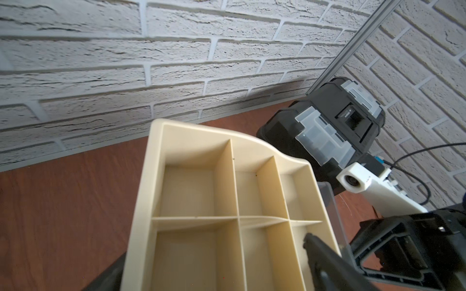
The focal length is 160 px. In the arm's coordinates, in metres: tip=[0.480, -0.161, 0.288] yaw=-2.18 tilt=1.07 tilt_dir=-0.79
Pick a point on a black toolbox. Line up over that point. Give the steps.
Black toolbox: at (327, 126)
Where the gripper would land: (184, 256)
Gap right in the image ~ 0.256 m
Gap up in the image ~ 0.224 m
Image right, in the arm's axes = (cos(yaw), sin(yaw)) = (cos(-2.18), sin(-2.18)) = (-0.572, -0.820)
Image up, in the arm's axes = (-sin(yaw), cos(yaw)) = (0.820, -0.572)
Move = gap right * image right + gap up * image up = 0.256 * (-0.572, -0.820) + 0.224 * (0.820, -0.572) = (0.037, -0.338) m
Goal = tip + move = (0.480, -0.161) + (0.037, -0.338) = (0.517, -0.499) m
Length of the move = sqrt(0.037**2 + (-0.338)**2) = 0.340 m
Lined up already (within 0.02 m)? 0.340 >= 0.02, so no
